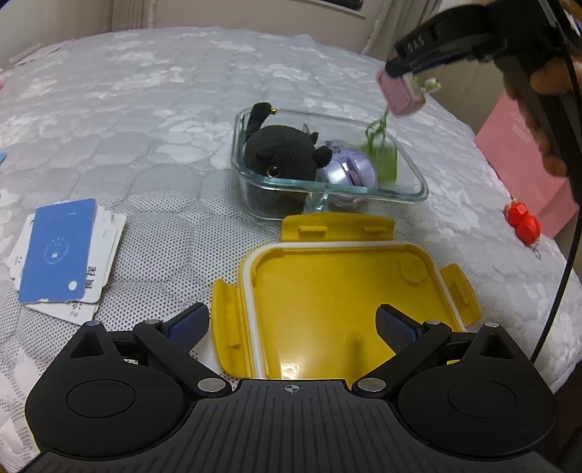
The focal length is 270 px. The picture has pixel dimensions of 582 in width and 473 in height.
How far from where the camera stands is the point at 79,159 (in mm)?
238

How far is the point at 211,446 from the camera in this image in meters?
0.040

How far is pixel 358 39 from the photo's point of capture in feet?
5.218

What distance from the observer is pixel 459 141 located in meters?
0.552

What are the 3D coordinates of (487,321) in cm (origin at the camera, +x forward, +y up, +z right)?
(22.5, -8.5, 20.9)

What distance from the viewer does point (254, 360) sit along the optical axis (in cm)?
15.5

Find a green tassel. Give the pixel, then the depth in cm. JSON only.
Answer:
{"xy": [387, 159], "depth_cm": 27.6}

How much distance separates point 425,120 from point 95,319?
72.3 centimetres

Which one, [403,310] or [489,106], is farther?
[489,106]

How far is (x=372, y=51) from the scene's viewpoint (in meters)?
1.580

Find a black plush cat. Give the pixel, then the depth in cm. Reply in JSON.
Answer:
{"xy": [282, 154], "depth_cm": 21.6}

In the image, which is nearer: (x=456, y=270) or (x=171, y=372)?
(x=171, y=372)

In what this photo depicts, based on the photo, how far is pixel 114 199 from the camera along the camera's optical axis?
21.6 cm

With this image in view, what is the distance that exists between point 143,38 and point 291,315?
1074 millimetres

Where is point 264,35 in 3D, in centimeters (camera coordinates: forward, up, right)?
(88.1, 84.2, -11.0)

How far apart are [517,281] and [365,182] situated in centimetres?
27.4

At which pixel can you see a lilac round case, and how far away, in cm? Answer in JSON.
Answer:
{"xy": [349, 169], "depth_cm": 25.0}

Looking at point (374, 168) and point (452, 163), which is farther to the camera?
point (452, 163)

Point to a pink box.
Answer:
(523,159)

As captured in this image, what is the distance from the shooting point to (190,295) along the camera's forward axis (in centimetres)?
18.1

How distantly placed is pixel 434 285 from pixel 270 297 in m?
0.156

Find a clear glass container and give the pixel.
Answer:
(414, 171)
